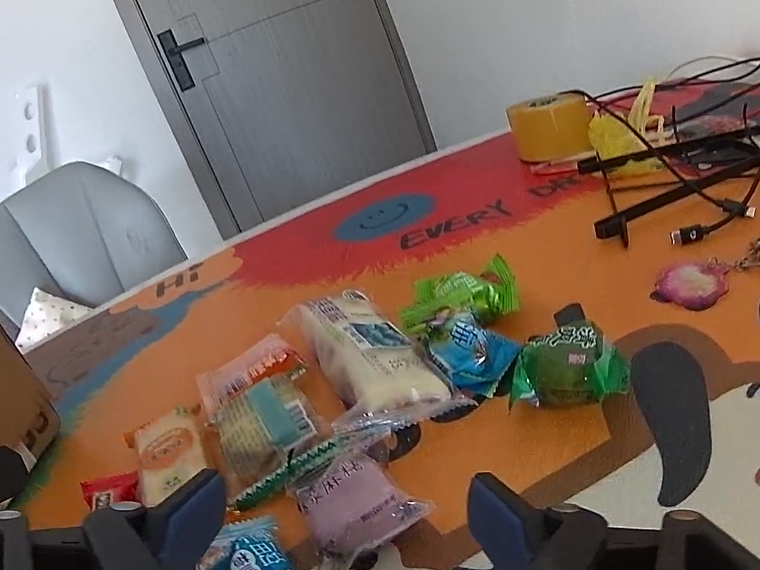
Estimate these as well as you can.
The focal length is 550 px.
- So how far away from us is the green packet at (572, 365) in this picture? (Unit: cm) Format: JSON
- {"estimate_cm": 20.9}
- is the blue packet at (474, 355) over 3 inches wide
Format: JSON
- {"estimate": false}
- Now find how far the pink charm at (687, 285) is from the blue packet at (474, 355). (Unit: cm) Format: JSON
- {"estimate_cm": 13.2}
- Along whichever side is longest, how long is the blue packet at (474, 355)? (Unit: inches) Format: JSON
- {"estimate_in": 1.7}
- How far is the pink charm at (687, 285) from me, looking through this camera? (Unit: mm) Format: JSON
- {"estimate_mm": 260}
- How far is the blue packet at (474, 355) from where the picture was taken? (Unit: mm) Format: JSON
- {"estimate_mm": 260}
